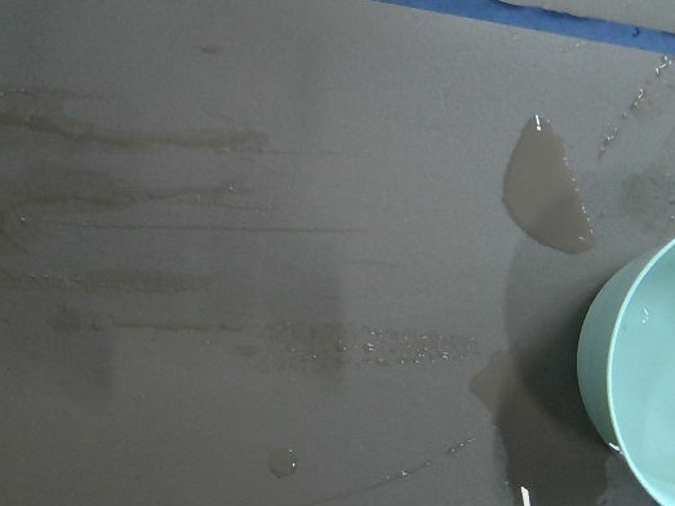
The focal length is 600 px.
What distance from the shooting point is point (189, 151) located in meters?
0.243

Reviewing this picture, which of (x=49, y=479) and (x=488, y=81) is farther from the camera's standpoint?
(x=488, y=81)

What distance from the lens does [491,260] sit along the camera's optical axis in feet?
0.833

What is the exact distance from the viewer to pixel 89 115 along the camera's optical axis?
0.240m

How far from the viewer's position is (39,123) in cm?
23.8

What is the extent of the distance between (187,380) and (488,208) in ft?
0.469

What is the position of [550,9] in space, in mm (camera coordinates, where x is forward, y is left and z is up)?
(263, -92, 105)

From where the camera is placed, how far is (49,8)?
0.241m

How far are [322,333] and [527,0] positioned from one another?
0.550ft

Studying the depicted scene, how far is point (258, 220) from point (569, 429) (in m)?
0.159

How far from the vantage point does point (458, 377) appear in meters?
0.250

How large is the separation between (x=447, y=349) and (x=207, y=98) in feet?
0.466

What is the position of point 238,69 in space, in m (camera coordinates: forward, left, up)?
(0.247, 0.040, 0.074)

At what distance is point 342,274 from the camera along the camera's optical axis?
0.247 m

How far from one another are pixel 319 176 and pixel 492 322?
0.095m

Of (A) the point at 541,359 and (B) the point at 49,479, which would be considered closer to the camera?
(B) the point at 49,479

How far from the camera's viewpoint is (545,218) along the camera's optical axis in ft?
0.844

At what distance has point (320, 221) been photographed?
0.811 feet

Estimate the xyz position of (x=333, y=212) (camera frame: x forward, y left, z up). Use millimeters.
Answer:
(248, 2, 17)

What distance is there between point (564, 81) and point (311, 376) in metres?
0.166
